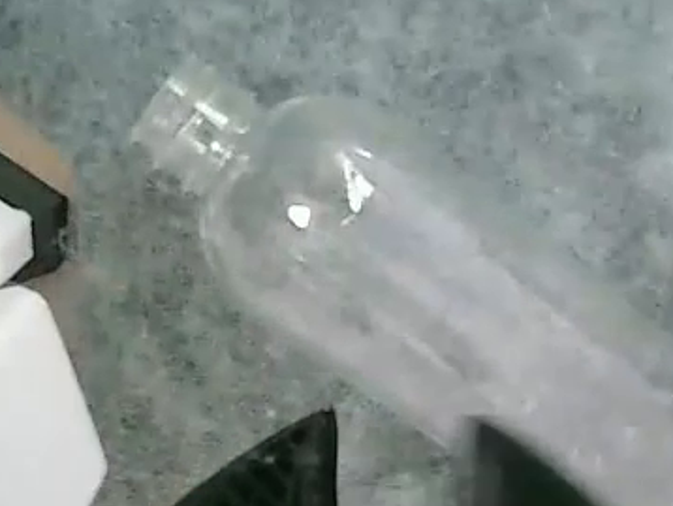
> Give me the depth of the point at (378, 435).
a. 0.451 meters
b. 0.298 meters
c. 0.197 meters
c
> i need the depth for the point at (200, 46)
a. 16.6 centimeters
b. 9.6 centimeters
a
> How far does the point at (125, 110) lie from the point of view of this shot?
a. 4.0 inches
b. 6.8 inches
b
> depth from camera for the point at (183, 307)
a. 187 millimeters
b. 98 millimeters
a
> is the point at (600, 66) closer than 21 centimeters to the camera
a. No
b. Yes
b
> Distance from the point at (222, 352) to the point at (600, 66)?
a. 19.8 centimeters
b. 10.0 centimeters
b
